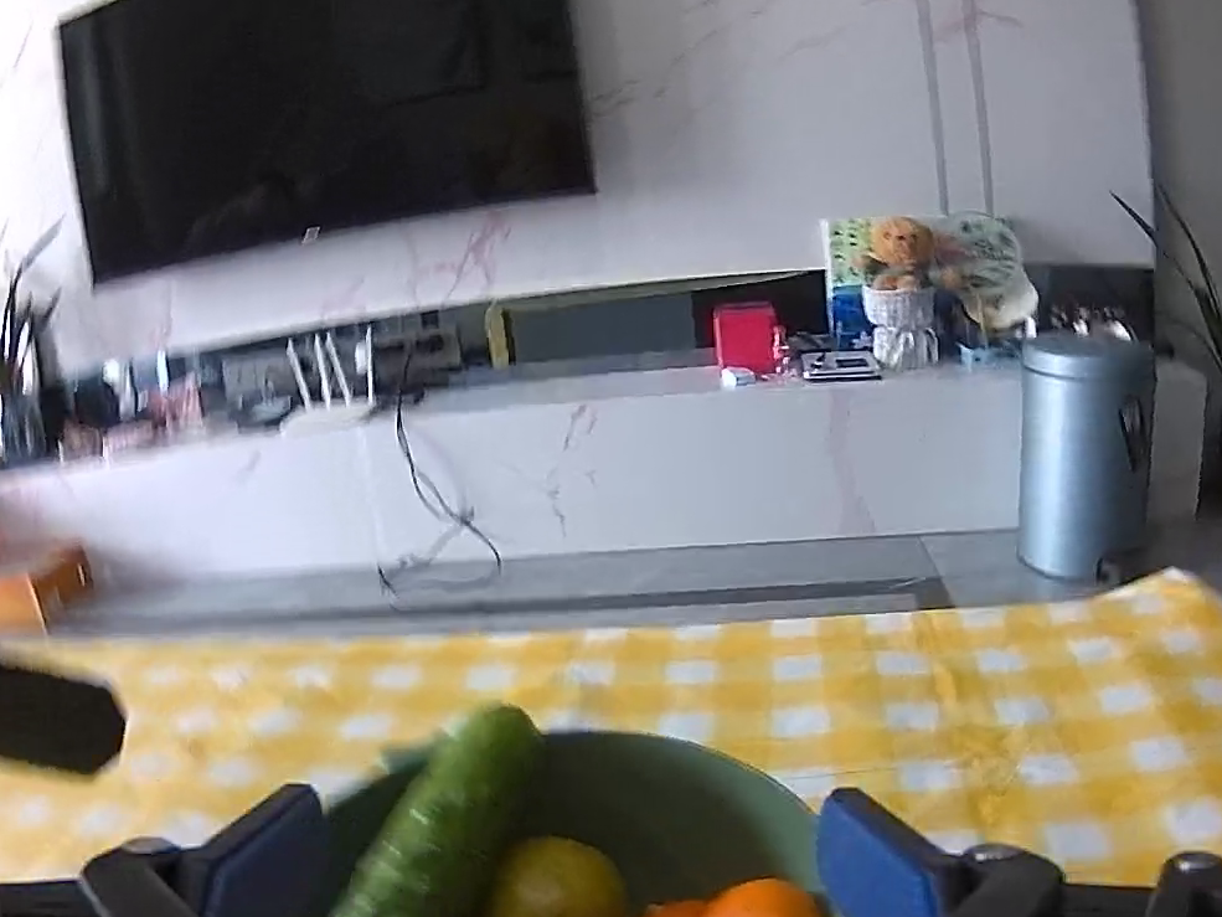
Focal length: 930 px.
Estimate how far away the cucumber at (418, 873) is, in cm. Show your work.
Actual span ≈ 4.1 cm
Opposite edges: (370, 843), (477, 910)
Apparent span = √((477 − 370)² + (910 − 843)²) = 126 px
Depth = focal length × actual span ÷ apparent span = 930 × 4.1 ÷ 126 = 30.3 cm
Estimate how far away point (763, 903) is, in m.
0.265
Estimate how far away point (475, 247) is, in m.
1.870
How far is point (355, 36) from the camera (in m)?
1.614
